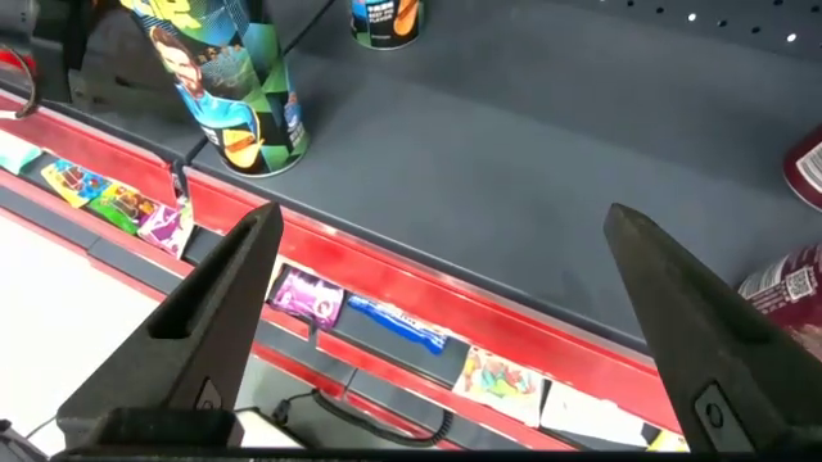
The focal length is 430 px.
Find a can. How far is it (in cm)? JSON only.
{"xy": [212, 36], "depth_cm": 20.2}
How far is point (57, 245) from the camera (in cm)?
131.1
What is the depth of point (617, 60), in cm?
35.6
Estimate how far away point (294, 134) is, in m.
0.286
